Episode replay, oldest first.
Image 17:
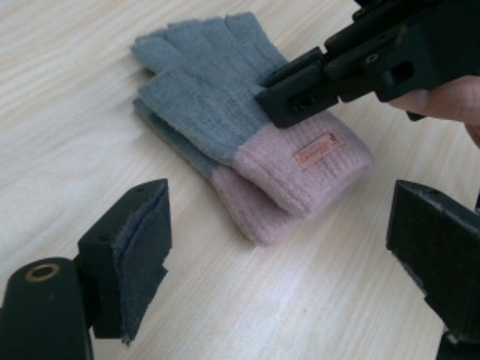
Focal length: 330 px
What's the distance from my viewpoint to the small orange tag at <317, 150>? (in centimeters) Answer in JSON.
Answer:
{"result_cm": 18.9}
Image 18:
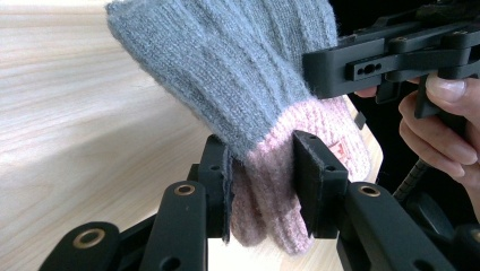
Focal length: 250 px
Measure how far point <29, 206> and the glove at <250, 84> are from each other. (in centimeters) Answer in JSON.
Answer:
{"result_cm": 14.4}
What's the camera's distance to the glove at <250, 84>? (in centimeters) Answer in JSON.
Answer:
{"result_cm": 8.6}
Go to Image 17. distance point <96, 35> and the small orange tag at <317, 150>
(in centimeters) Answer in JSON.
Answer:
{"result_cm": 15.8}
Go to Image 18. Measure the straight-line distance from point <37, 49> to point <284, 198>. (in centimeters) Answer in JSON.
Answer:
{"result_cm": 19.6}
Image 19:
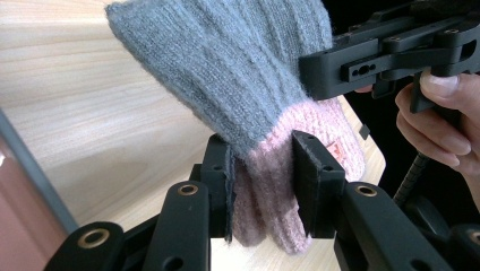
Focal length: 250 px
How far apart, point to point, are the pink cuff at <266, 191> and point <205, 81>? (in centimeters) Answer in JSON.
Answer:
{"result_cm": 4.5}
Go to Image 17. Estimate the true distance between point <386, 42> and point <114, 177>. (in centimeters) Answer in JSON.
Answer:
{"result_cm": 14.9}
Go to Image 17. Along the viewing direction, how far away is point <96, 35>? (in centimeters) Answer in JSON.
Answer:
{"result_cm": 21.1}
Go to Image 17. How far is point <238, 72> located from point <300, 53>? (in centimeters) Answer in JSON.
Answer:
{"result_cm": 8.3}
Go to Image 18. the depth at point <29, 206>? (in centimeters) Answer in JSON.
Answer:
{"result_cm": 13.7}
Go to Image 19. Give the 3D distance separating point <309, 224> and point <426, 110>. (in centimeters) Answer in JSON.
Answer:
{"result_cm": 15.0}
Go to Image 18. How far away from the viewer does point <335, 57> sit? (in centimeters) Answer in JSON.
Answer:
{"result_cm": 11.6}
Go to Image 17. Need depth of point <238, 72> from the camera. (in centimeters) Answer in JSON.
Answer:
{"result_cm": 21.9}
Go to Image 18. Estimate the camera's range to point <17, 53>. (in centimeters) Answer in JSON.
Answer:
{"result_cm": 16.2}
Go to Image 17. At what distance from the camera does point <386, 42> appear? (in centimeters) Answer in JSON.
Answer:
{"result_cm": 13.1}
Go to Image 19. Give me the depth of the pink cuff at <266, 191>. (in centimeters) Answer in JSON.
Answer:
{"result_cm": 9.1}
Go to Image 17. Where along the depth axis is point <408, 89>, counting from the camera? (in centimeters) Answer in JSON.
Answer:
{"result_cm": 13.0}
